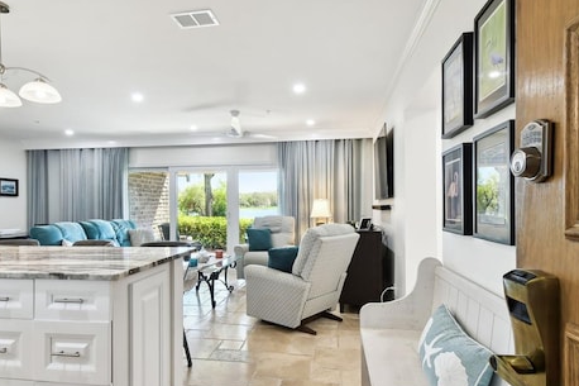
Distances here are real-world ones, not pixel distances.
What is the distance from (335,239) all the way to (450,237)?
1412mm

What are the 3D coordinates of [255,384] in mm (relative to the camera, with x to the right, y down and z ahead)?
(-230, 1298, 2593)

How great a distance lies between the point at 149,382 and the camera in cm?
203

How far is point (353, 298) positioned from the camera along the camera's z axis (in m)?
4.32

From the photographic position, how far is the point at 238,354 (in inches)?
122

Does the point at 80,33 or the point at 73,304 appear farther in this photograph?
the point at 80,33

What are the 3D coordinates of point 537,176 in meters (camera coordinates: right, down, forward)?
(0.38, -0.02, 0.61)

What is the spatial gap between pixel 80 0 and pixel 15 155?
20.9ft

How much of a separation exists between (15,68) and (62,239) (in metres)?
3.21

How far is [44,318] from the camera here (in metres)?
1.74

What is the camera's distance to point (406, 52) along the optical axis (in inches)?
131

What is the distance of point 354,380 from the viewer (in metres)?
2.66

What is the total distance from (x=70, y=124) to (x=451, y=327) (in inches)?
248

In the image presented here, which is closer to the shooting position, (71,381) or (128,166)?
(71,381)

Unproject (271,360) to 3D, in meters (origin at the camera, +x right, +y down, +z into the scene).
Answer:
(-0.15, 1.31, 2.99)

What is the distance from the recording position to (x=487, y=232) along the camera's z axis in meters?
1.64

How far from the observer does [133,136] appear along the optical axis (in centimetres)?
717

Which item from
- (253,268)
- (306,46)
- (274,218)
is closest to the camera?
(306,46)

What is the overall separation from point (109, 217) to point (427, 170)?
6.09m

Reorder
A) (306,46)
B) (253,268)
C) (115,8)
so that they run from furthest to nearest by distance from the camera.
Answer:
1. (253,268)
2. (306,46)
3. (115,8)

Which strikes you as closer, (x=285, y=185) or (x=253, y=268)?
(x=253, y=268)

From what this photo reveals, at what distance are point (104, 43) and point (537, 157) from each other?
329 cm

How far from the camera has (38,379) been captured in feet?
5.71
